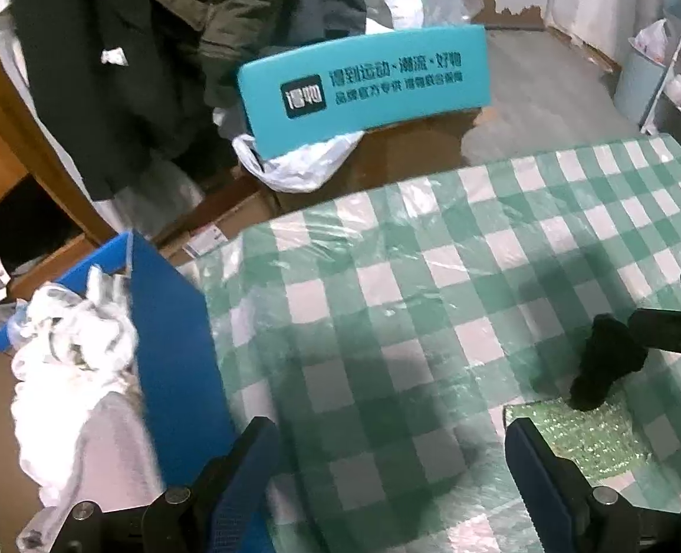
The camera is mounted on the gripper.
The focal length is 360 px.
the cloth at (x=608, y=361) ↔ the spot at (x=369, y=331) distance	181 mm
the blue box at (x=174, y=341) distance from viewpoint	218 mm
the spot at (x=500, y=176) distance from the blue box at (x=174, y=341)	311 mm
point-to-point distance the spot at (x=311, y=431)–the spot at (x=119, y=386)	129 mm
